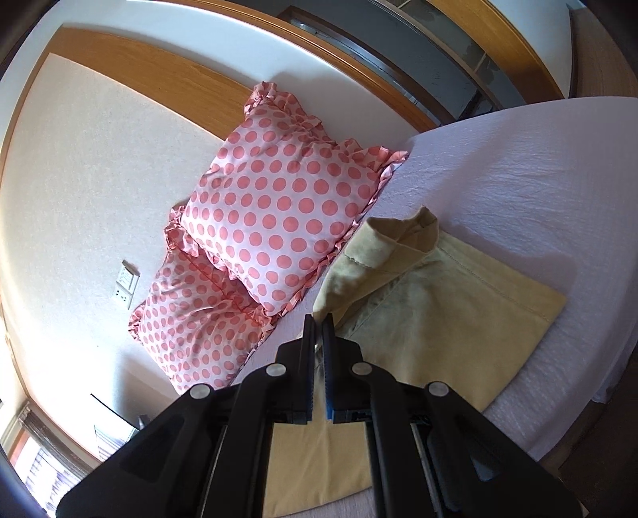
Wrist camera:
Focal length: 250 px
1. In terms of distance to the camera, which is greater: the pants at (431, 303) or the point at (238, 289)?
the point at (238, 289)
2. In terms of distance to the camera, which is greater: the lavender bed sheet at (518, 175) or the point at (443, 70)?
the point at (443, 70)
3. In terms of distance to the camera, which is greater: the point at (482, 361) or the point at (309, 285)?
the point at (309, 285)
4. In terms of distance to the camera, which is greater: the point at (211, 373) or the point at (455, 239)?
the point at (211, 373)
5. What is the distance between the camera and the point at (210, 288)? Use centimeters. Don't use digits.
sixty-two centimetres
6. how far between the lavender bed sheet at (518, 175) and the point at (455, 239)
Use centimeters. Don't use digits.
nine centimetres
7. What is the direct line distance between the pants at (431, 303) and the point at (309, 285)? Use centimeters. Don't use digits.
thirty-one centimetres
